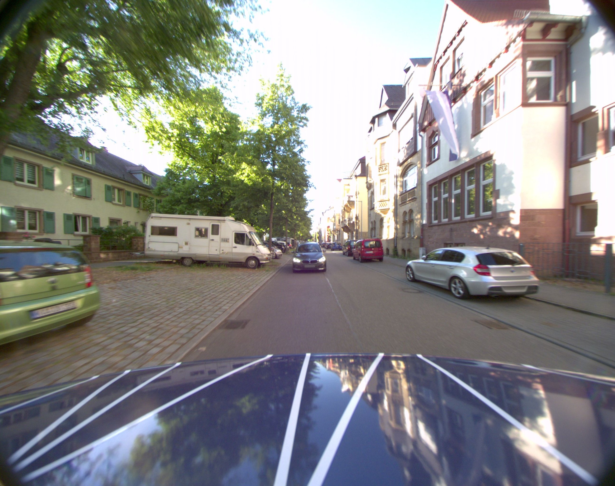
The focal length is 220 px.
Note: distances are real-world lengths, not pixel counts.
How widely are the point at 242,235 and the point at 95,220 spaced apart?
1223 centimetres

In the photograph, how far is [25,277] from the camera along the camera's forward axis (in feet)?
10.1

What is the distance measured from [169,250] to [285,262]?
8357mm

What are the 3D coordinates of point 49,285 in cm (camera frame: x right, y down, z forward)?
(-368, 56, 307)

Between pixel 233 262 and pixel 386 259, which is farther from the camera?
pixel 386 259

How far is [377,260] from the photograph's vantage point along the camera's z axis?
709 inches

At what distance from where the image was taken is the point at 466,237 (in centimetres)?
1056

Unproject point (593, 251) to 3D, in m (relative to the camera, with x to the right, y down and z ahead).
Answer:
(9.41, 0.21, 7.13)

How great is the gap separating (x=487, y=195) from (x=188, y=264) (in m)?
15.6

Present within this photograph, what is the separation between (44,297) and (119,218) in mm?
20304

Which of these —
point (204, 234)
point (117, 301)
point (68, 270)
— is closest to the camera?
point (68, 270)

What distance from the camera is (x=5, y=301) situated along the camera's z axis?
2.62 metres

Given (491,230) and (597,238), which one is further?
(491,230)

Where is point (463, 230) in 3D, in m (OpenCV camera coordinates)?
(7.73, -0.76, 10.76)

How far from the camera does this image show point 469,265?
568 cm

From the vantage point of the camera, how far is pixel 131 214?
1976 cm

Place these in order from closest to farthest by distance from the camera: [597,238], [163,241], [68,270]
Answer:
[68,270] < [597,238] < [163,241]

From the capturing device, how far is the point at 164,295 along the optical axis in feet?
21.3

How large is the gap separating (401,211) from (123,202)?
78.9ft

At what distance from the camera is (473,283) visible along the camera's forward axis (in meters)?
5.40

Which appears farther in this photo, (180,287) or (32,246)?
(32,246)

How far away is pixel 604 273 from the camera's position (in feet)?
18.5

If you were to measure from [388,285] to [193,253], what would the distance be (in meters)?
10.2
